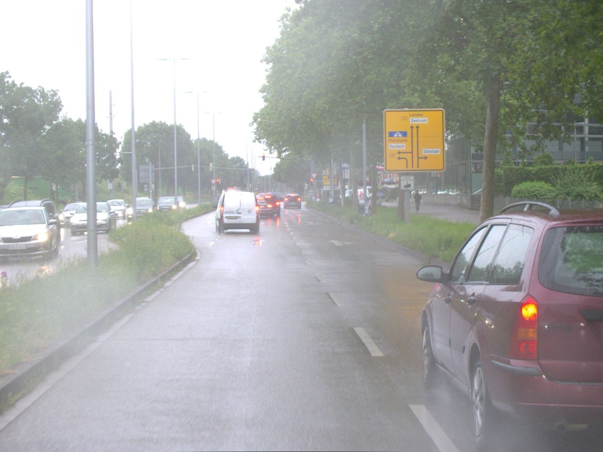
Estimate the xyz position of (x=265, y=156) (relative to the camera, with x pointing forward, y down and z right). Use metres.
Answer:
(55.31, -2.96, -1.53)

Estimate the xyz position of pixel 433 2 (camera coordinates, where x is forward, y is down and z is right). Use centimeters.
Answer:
(3412, -587, 349)

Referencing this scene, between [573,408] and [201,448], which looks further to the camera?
[201,448]

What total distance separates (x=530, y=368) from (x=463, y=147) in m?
48.8

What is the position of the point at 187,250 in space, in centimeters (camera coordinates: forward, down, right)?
(3000, 56, -266)

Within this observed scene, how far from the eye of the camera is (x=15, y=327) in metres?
11.6

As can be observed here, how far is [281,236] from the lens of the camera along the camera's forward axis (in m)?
55.4

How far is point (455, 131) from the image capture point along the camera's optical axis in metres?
55.1

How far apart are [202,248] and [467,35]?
10223 mm

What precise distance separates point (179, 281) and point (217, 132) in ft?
106

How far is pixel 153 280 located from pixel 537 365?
14.7 meters

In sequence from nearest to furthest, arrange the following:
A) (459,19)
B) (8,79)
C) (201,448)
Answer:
1. (201,448)
2. (459,19)
3. (8,79)

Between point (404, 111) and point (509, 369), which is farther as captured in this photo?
point (404, 111)

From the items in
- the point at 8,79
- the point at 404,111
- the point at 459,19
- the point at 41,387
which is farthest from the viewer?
the point at 8,79

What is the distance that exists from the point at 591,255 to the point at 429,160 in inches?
1917

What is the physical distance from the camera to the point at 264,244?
55371 millimetres

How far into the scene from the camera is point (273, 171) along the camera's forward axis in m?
55.4

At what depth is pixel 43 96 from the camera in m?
77.2

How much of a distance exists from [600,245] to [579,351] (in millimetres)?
550

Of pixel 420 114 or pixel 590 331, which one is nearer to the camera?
pixel 590 331

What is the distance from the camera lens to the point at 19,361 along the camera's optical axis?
412 inches

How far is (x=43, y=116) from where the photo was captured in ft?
246

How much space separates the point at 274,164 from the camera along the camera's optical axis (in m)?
55.4
